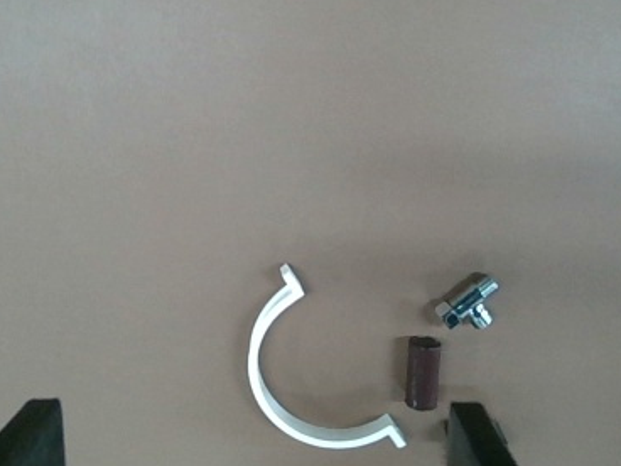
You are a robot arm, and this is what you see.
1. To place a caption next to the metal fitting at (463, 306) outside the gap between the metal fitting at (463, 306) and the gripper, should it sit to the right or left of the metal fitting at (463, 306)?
right
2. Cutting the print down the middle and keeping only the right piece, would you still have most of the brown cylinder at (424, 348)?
yes
